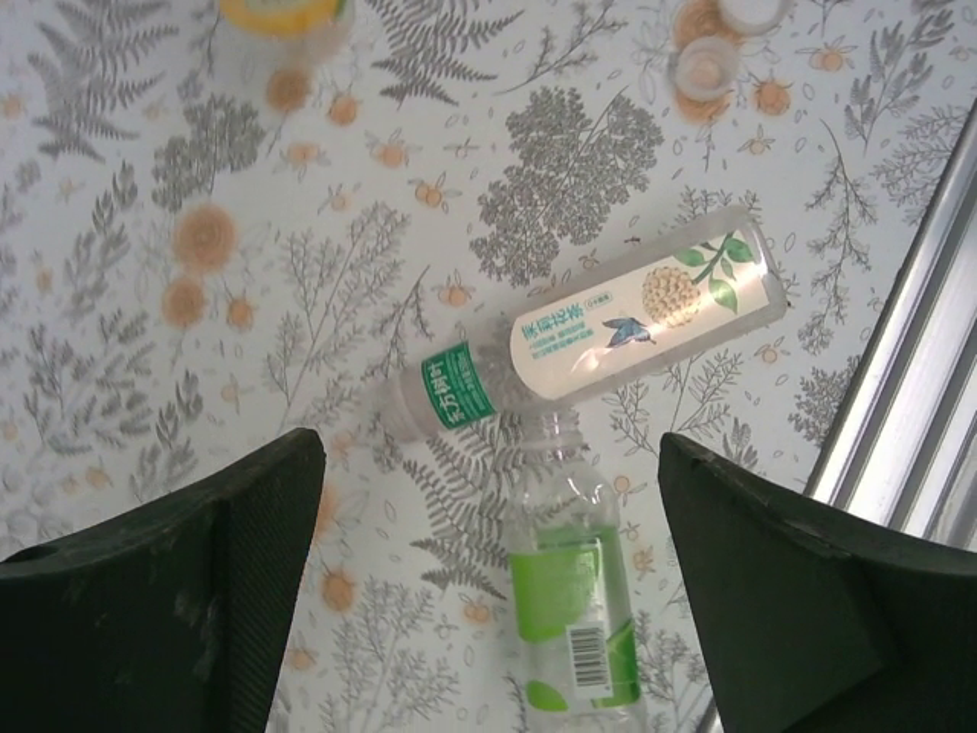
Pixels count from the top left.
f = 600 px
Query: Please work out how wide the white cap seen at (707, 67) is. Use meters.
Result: 0.034 meters
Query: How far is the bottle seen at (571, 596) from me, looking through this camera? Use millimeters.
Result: 273 millimeters
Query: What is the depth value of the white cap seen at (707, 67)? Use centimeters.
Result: 34.2 centimeters
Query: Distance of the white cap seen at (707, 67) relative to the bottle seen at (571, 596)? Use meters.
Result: 0.299 meters
